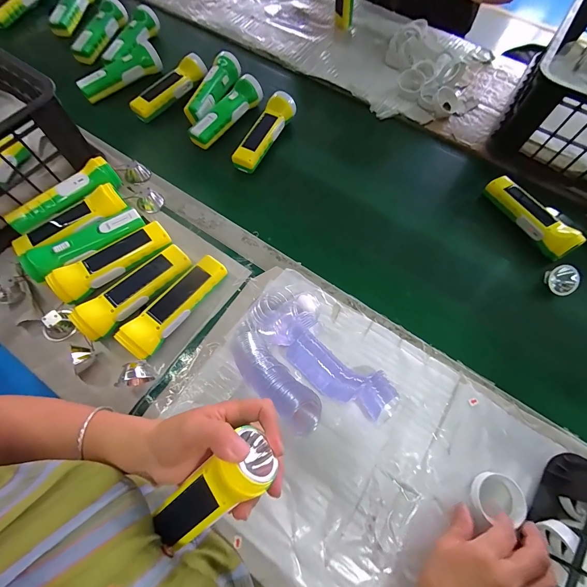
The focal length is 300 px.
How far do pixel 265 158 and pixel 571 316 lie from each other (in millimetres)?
596

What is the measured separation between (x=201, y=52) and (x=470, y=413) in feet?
3.17

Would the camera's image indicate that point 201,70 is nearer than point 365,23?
Yes

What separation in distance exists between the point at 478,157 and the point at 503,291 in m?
0.27

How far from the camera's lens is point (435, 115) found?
631 millimetres

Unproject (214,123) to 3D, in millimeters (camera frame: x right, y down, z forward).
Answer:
(-149, -318, 569)

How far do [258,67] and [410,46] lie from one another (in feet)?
1.15

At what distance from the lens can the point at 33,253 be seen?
0.42 meters

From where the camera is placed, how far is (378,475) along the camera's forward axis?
14.16 inches

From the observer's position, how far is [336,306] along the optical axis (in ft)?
1.47

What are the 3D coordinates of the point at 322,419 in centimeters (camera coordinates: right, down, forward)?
(3.7, 15.8, 38.1)

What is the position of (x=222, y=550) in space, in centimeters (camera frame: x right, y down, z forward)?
(-7.3, 26.6, 31.4)

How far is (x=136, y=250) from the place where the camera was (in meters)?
0.44

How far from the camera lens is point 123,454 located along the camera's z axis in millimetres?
263

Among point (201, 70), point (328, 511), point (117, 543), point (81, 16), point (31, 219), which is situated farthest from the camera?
point (81, 16)

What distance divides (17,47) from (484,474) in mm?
1278

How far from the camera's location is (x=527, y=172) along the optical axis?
578 millimetres

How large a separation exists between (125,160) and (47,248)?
21.8 centimetres

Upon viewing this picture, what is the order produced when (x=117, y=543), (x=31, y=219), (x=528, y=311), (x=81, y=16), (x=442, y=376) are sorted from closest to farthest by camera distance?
(x=117, y=543)
(x=442, y=376)
(x=31, y=219)
(x=528, y=311)
(x=81, y=16)

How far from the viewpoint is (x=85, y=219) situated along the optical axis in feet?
1.50

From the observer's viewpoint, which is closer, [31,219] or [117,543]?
[117,543]

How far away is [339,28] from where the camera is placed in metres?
0.78

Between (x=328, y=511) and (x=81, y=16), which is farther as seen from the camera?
(x=81, y=16)
